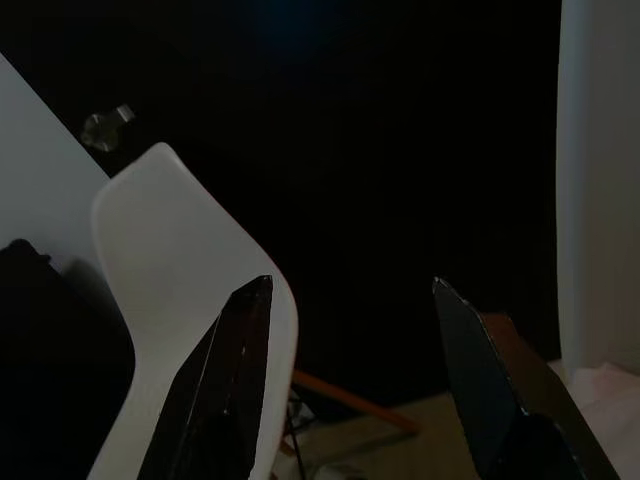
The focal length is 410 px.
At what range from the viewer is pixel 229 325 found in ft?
0.282

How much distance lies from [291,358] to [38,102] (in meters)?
0.689

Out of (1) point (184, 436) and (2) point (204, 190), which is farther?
(2) point (204, 190)

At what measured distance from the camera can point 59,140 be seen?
2.659ft

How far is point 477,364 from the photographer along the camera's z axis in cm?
8.3

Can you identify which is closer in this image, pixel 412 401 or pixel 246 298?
pixel 246 298

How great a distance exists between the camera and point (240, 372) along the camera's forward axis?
3.03 inches

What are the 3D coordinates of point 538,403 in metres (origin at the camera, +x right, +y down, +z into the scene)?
(0.037, 0.028, 0.068)

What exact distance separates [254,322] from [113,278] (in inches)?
35.67

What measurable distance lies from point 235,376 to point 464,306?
54 millimetres

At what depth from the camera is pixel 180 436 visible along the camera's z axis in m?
0.065

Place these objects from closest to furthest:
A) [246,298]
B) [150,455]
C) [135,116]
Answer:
1. [150,455]
2. [246,298]
3. [135,116]

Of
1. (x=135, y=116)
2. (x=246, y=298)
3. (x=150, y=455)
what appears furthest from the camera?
(x=135, y=116)

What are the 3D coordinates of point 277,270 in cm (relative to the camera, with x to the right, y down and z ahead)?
(-7.5, 6.2, 71.4)

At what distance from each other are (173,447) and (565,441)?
0.202ft

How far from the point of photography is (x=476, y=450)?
0.262ft

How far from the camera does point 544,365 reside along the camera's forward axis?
7.6 centimetres

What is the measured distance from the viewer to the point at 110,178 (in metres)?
0.824

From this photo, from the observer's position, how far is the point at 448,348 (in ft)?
0.324

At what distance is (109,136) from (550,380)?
86.8 centimetres

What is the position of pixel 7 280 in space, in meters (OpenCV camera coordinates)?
(-0.734, 0.106, 0.945)

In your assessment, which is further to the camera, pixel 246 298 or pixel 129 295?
pixel 129 295
